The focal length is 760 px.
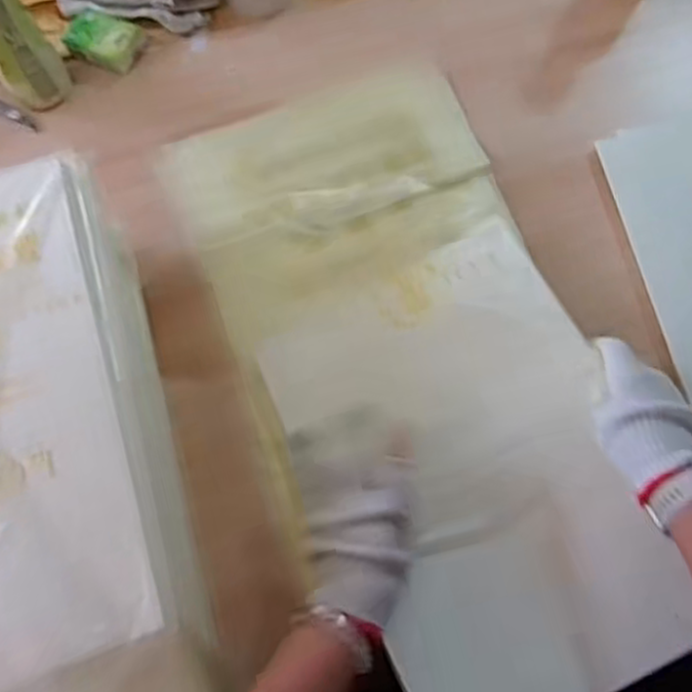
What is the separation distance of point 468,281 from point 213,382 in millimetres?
245

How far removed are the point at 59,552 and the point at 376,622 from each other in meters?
0.217

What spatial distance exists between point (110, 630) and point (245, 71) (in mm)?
627

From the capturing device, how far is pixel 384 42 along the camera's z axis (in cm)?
87.5

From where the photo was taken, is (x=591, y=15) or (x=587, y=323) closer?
(x=587, y=323)

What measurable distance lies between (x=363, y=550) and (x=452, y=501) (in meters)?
0.087

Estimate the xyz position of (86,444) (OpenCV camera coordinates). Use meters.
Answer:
(-0.176, 0.065, 0.534)

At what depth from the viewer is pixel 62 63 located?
2.643 feet

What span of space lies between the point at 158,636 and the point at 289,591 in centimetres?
13.6

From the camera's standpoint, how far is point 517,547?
0.599 meters

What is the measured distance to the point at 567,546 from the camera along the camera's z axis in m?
0.603

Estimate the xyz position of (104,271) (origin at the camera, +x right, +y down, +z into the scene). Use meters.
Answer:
(-0.185, -0.058, 0.589)

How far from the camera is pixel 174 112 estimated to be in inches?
34.04

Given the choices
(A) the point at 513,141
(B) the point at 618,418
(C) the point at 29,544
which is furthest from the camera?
(A) the point at 513,141

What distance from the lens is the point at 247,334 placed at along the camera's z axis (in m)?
0.679

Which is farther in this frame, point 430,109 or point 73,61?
point 73,61

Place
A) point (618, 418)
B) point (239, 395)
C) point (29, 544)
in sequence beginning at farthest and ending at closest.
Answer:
point (239, 395), point (618, 418), point (29, 544)

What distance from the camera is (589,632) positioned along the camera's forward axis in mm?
584

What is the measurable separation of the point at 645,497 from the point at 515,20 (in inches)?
22.19

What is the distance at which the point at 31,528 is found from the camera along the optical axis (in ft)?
1.685

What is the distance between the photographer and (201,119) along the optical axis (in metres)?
0.880

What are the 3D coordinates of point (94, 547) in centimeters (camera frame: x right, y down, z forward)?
(-16.0, 12.7, 50.9)
